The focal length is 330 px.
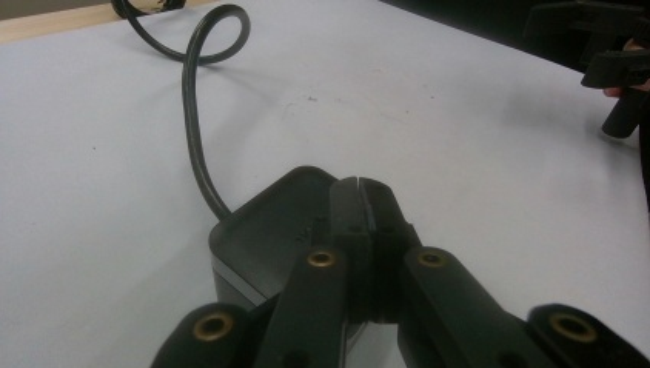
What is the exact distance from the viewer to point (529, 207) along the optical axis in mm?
237

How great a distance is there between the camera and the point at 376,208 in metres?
0.092

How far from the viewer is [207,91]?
272 millimetres

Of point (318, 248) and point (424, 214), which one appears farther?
point (424, 214)

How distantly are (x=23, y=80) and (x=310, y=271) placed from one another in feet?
0.972

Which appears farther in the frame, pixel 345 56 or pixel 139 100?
pixel 345 56

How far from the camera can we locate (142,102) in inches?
9.82

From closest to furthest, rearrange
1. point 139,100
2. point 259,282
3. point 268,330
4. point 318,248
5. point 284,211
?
point 268,330, point 318,248, point 259,282, point 284,211, point 139,100

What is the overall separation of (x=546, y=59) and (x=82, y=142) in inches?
22.84

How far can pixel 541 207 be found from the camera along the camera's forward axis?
0.785 feet

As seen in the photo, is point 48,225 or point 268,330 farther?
point 48,225

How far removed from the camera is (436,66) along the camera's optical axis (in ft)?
1.261

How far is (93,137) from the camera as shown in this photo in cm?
21.4

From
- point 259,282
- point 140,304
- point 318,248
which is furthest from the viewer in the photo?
point 140,304

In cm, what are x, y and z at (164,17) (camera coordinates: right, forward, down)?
(-17.5, 35.8, -18.1)

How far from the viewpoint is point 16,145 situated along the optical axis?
0.200 meters

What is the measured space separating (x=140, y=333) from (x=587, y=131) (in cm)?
41.1

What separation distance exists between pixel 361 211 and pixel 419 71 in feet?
1.054

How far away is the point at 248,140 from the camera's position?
237 millimetres

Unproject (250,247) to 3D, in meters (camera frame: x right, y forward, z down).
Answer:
(-0.025, 0.110, 0.021)

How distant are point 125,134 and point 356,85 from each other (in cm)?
20.2

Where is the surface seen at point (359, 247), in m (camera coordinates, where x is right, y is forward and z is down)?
(0.008, 0.080, 0.015)

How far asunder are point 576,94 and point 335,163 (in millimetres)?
347
